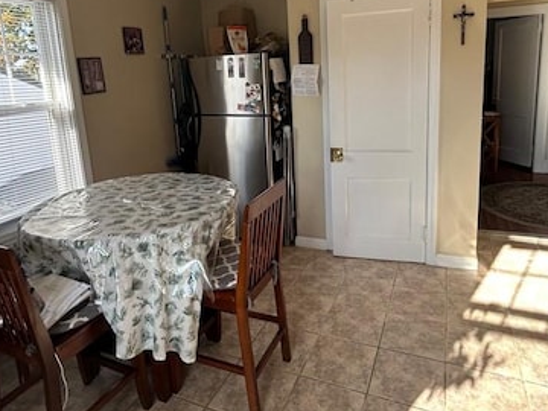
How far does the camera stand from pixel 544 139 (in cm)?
491

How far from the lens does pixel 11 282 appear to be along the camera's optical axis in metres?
1.32

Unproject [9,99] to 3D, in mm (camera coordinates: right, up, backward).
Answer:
(-1493, 609, -2153)

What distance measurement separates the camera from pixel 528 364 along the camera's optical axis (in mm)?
2054

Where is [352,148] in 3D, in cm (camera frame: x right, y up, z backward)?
(57, 44, -286)

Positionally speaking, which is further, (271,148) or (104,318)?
(271,148)

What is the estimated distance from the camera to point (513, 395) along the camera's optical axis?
1.90m

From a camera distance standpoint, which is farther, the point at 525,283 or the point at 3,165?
the point at 525,283

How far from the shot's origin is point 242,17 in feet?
10.6

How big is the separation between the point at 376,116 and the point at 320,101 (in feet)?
1.44

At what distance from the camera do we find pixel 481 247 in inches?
125

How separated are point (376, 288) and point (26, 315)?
205cm

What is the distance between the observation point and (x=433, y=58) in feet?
8.10

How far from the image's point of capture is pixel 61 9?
2.30m

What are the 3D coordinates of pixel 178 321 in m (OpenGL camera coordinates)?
(-0.38, -0.45, -1.66)

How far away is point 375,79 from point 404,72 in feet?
0.64

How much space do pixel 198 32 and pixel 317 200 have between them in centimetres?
196

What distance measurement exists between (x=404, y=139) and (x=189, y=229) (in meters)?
1.77

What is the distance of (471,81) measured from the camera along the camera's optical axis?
246cm

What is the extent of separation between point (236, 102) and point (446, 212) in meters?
1.76

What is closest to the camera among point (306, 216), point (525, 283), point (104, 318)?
point (104, 318)

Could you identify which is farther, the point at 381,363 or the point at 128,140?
the point at 128,140

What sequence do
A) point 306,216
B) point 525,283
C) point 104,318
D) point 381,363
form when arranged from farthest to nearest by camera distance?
point 306,216, point 525,283, point 381,363, point 104,318
